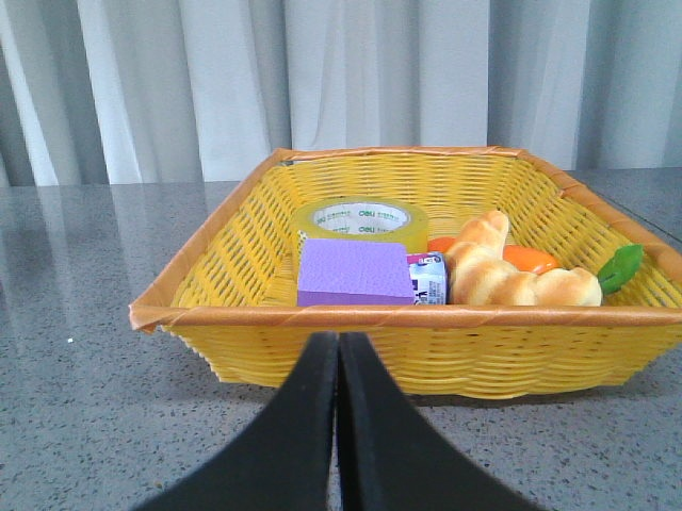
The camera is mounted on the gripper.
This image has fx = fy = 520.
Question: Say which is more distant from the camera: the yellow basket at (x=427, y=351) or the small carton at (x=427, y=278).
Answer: The small carton

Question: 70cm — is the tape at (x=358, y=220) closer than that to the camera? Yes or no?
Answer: Yes

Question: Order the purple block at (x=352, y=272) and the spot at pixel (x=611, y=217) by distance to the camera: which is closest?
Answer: The purple block at (x=352, y=272)

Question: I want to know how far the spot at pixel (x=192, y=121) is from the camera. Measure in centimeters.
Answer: 71.0cm

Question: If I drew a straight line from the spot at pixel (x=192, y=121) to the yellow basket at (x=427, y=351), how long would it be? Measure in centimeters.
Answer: 56.5cm

